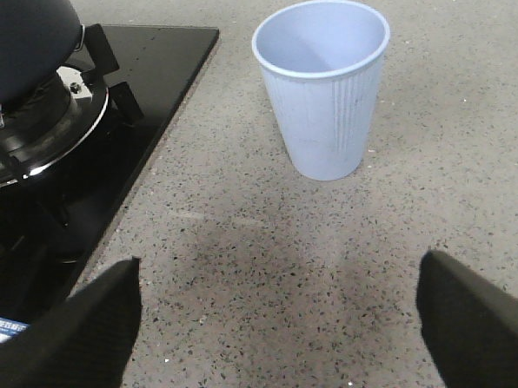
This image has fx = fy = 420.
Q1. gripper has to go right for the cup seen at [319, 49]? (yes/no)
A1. yes

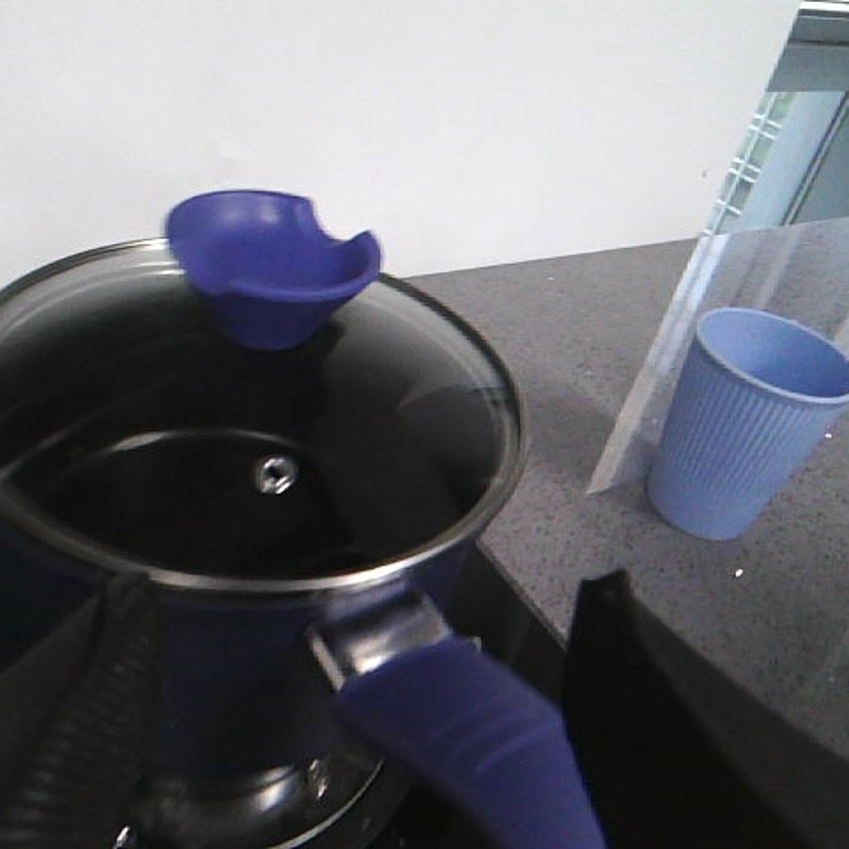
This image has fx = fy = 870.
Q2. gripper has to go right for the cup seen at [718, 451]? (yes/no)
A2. yes

